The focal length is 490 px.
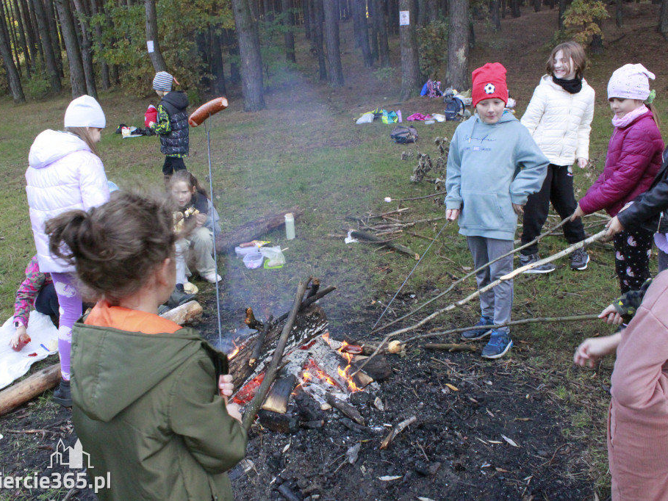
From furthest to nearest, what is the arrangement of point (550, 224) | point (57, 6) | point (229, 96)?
point (229, 96) > point (57, 6) > point (550, 224)

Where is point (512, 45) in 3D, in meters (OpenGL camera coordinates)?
(7.70, 8.83, -21.26)

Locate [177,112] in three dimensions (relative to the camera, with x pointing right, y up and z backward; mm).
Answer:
(-2531, 2240, -7879)

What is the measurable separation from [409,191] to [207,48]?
47.7ft

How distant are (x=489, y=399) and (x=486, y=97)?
2.11 meters

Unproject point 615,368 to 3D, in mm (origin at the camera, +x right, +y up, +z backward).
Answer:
(1054, -442, -1852)

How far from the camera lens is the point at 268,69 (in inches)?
800

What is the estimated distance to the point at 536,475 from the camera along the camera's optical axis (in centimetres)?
277

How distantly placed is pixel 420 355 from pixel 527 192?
1.48 m

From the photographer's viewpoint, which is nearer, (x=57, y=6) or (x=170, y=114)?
(x=170, y=114)

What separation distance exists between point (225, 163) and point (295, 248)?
17.0 feet

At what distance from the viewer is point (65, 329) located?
3.42 meters

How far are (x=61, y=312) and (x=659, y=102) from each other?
540 inches

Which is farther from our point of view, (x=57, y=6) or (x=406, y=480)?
(x=57, y=6)

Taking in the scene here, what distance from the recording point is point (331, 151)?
10.8 meters

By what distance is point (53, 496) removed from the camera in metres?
2.81

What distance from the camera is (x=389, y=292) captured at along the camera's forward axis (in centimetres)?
489

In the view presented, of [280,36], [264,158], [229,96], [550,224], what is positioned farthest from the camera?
[280,36]

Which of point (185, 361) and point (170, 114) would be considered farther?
point (170, 114)

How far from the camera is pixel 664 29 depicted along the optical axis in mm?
17452

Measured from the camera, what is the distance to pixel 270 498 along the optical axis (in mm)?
2684

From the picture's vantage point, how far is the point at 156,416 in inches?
58.7

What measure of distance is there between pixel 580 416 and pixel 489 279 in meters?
1.26
